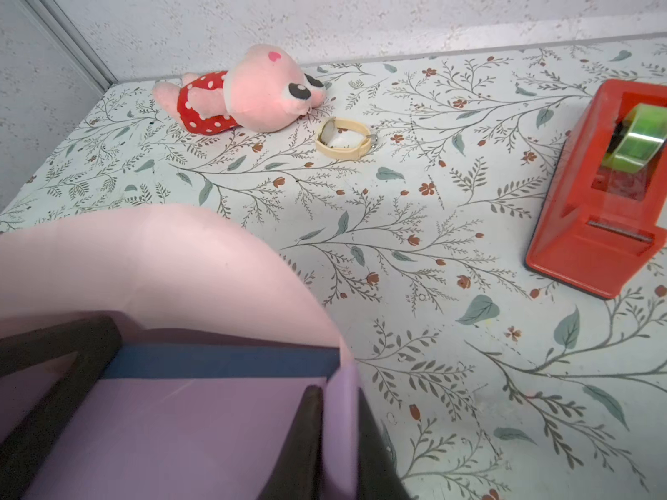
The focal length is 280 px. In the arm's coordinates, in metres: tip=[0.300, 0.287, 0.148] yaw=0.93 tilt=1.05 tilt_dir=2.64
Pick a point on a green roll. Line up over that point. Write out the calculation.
Green roll: pixel (641, 134)
Where the gripper would land: (332, 402)
Error right in the picture ≈ 0.202 m
Error up in the picture ≈ 0.152 m
Picture right, in the arm's axes = (cos(yaw), sin(yaw)) = (cos(0.93), sin(0.93)) = (0.598, 0.802)
Picture up, in the arm's axes = (-sin(yaw), cos(yaw)) = (-0.802, 0.598)
Move = error right × picture right + error up × picture up = 0.202 × (0.598, 0.802) + 0.152 × (-0.802, 0.598) = (-0.001, 0.253) m
Target = tip + move = (0.300, 0.287) + (-0.001, 0.253) = (0.299, 0.540) m
Distance to move = √((-0.001)² + 0.253²) = 0.253 m
Lined up before the move (within 0.02 m)? 0.253 ≥ 0.02, so no
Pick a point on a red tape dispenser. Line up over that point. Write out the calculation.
Red tape dispenser: pixel (597, 238)
Where the gripper would land: (332, 402)
Error right in the picture ≈ 0.156 m
Error up in the picture ≈ 0.090 m
Picture right, in the arm's axes = (cos(yaw), sin(yaw)) = (cos(0.93), sin(0.93)) = (0.598, 0.802)
Picture up, in the arm's axes = (-sin(yaw), cos(yaw)) = (-0.802, 0.598)
Move = error right × picture right + error up × picture up = 0.156 × (0.598, 0.802) + 0.090 × (-0.802, 0.598) = (0.021, 0.179) m
Target = tip + move = (0.300, 0.287) + (0.021, 0.179) = (0.321, 0.466) m
Distance to move = √(0.021² + 0.179²) = 0.180 m
Lined up before the move (within 0.02 m)? 0.180 ≥ 0.02, so no
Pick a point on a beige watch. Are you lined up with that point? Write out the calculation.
Beige watch: pixel (327, 131)
Where the gripper would land: (332, 402)
Error right in the picture ≈ -0.031 m
Error up in the picture ≈ 0.280 m
Picture right, in the arm's axes = (cos(yaw), sin(yaw)) = (cos(0.93), sin(0.93)) = (0.598, 0.802)
Picture up, in the arm's axes = (-sin(yaw), cos(yaw)) = (-0.802, 0.598)
Move = error right × picture right + error up × picture up = -0.031 × (0.598, 0.802) + 0.280 × (-0.802, 0.598) = (-0.243, 0.143) m
Target = tip + move = (0.300, 0.287) + (-0.243, 0.143) = (0.057, 0.430) m
Distance to move = √((-0.243)² + 0.143²) = 0.282 m
Lined up (within 0.02 m)? 0.282 ≥ 0.02, so no
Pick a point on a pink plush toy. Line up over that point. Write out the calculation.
Pink plush toy: pixel (258, 96)
Where the gripper would land: (332, 402)
Error right in the picture ≈ -0.102 m
Error up in the picture ≈ 0.299 m
Picture right, in the arm's axes = (cos(yaw), sin(yaw)) = (cos(0.93), sin(0.93)) = (0.598, 0.802)
Picture up, in the arm's axes = (-sin(yaw), cos(yaw)) = (-0.802, 0.598)
Move = error right × picture right + error up × picture up = -0.102 × (0.598, 0.802) + 0.299 × (-0.802, 0.598) = (-0.301, 0.097) m
Target = tip + move = (0.300, 0.287) + (-0.301, 0.097) = (-0.001, 0.384) m
Distance to move = √((-0.301)² + 0.097²) = 0.316 m
Lined up before the move (within 0.02 m)? 0.316 ≥ 0.02, so no
